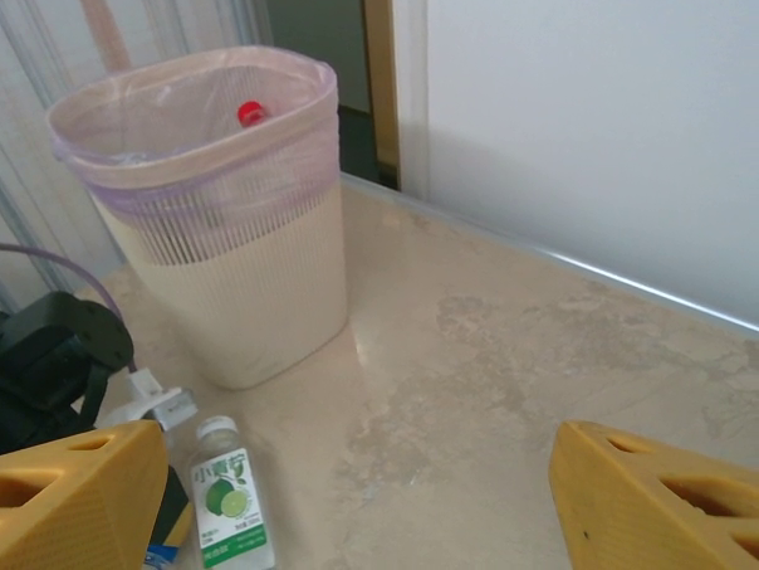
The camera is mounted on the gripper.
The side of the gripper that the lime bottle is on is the left.
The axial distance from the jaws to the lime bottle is 0.187 metres.
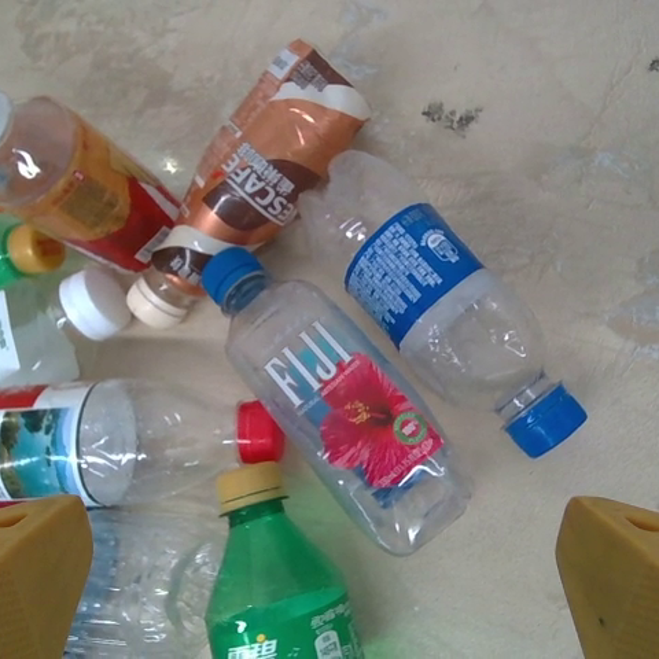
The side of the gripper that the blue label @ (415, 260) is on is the right.
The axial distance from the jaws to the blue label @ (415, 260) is 0.145 metres.
